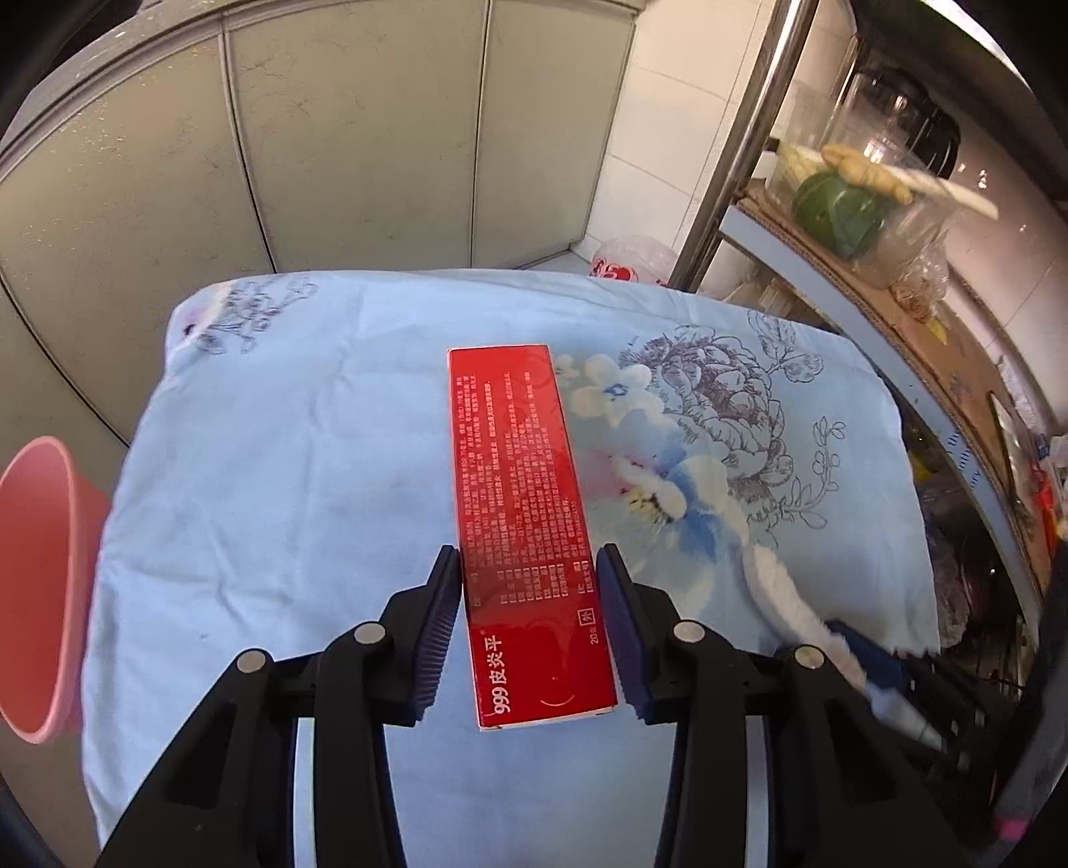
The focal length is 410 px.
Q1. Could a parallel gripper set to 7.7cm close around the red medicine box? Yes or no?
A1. Yes.

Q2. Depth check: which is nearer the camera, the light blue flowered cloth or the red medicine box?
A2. red medicine box

